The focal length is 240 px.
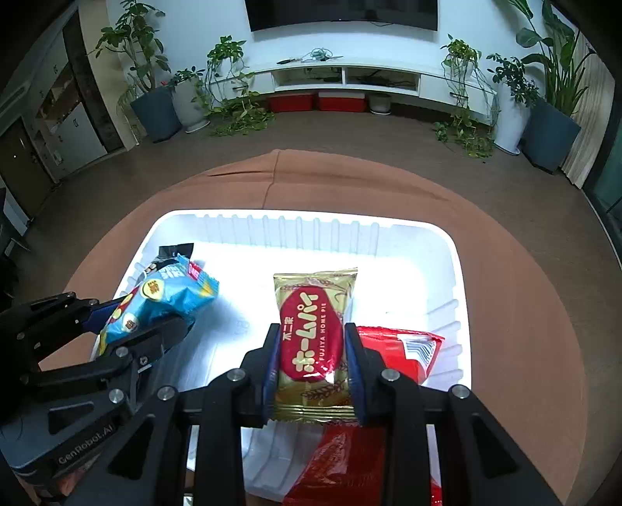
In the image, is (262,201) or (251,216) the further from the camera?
(262,201)

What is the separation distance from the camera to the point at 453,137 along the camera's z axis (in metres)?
1.141

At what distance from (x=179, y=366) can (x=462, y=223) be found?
277mm

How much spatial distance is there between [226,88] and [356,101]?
0.936 metres

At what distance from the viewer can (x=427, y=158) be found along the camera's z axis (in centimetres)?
105.1

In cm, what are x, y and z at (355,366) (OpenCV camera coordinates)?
(1.7, 3.8, 8.7)

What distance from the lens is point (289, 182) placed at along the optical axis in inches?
10.11

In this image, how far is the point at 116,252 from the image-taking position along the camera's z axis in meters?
0.229

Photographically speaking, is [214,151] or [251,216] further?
[214,151]

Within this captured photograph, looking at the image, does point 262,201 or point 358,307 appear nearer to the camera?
point 358,307

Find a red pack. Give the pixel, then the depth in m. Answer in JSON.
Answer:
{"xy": [404, 346], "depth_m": 0.122}

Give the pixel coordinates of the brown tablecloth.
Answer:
[525,311]

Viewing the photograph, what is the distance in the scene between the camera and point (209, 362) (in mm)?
153

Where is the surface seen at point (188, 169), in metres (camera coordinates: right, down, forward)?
(-0.756, -0.615, 1.234)

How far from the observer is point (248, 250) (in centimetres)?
20.1

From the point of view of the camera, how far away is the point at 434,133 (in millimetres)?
1199

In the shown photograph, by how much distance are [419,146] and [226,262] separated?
1.335 metres

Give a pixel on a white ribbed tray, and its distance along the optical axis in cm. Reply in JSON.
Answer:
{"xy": [408, 241], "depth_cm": 16.8}

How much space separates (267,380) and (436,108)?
1.935 metres

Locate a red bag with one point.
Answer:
[342,462]

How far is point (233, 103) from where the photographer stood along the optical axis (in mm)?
1362
